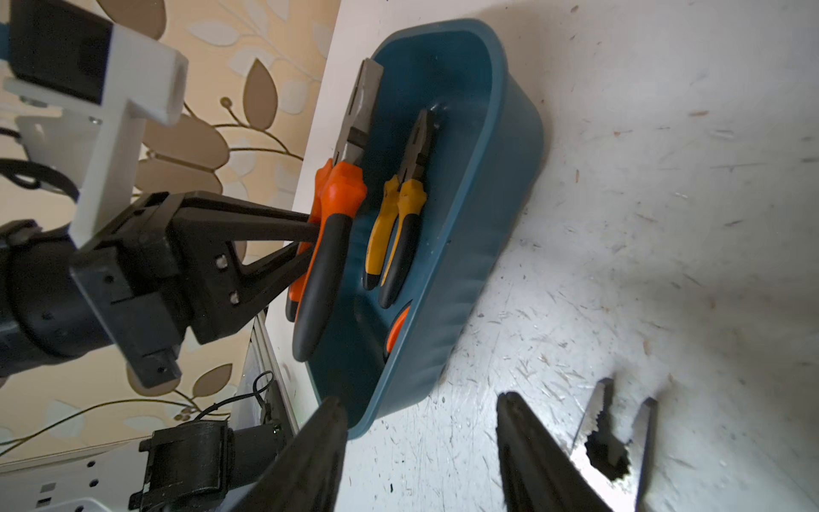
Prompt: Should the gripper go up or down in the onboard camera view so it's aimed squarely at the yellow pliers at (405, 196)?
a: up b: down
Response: a

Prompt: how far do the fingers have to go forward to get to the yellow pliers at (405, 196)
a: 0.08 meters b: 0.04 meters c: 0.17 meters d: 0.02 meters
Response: c

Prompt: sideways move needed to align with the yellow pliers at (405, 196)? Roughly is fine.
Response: Left by 0.01 meters.

